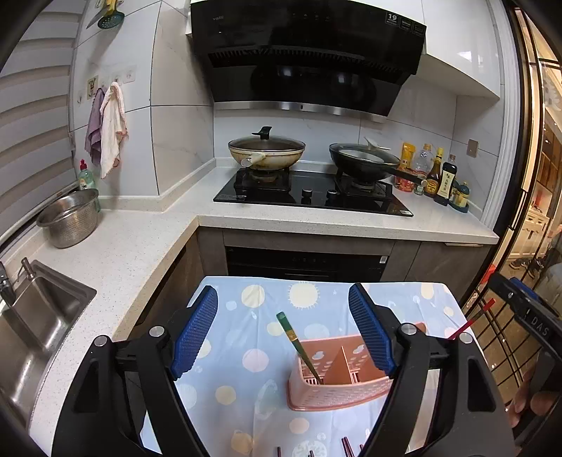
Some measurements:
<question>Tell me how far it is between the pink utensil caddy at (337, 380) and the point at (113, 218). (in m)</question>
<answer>I'd say 0.797 m.</answer>
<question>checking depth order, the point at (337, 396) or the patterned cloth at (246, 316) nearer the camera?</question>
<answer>The point at (337, 396) is the nearer one.</answer>
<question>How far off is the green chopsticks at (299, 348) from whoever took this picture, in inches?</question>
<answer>The green chopsticks at (299, 348) sits about 7.7 in away.</answer>
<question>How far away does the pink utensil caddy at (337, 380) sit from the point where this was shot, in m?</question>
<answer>It's about 0.239 m away.</answer>
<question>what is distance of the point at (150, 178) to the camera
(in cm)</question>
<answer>Somewhere near 60.1 cm.</answer>
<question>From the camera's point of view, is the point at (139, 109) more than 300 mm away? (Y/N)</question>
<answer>Y.</answer>
